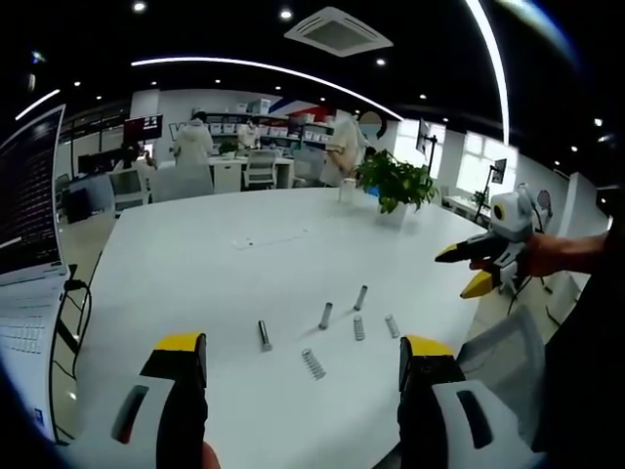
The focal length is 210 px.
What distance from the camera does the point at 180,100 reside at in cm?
367.2

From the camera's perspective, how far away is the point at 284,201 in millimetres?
1031

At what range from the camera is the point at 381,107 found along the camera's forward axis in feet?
15.250

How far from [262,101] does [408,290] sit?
589.8 cm

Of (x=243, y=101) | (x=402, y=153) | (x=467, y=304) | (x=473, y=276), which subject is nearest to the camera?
(x=467, y=304)

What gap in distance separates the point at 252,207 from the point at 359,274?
588mm

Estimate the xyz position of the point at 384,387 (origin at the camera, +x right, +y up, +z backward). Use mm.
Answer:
(119, -220, -245)

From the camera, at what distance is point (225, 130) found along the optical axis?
4.499 meters

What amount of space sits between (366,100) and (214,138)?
4.122 metres

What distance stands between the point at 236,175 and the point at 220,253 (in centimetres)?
258.2

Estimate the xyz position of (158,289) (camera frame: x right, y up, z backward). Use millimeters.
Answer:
(-324, -99, -360)

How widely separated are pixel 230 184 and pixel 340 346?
2.914 metres

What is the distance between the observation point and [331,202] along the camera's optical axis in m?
1.127

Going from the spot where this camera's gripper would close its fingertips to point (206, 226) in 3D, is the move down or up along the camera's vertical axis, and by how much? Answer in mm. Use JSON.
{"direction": "up", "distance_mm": 122}

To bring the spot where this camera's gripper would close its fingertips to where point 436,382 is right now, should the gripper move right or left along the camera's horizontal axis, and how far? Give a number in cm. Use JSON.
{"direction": "right", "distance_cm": 5.0}

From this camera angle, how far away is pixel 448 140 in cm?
419.7

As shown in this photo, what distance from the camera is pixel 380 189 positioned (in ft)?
2.705

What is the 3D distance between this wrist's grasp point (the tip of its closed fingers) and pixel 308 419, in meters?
0.189

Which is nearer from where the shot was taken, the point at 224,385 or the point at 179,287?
the point at 224,385

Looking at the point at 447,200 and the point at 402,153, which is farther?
the point at 402,153

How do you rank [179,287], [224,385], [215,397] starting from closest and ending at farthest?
[215,397], [224,385], [179,287]

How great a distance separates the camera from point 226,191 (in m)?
2.787

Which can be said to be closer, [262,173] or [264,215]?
[264,215]

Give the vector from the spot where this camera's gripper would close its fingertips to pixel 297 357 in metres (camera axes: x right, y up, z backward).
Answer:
(-0.018, -0.120, -0.176)

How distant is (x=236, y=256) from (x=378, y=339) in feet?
1.306

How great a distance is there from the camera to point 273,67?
293.9 cm

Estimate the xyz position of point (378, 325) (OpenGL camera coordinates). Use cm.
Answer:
(14.1, -16.1, -36.7)
